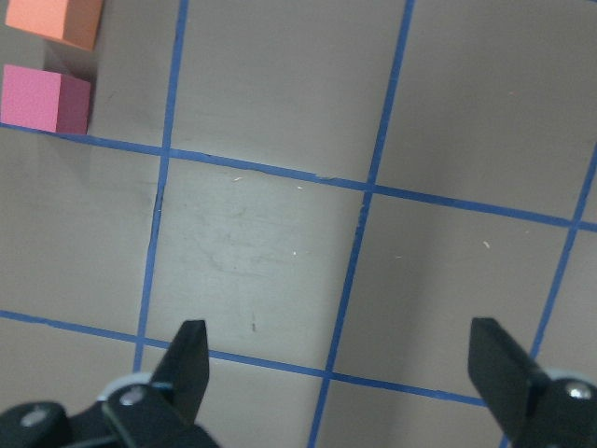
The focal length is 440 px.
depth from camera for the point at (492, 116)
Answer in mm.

482 millimetres

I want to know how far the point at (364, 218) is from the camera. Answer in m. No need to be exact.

0.51 metres

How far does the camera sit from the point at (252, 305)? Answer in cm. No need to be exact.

53 centimetres

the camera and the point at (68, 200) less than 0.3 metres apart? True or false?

false

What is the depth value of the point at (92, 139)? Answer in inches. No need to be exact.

20 inches

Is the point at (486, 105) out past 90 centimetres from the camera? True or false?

false

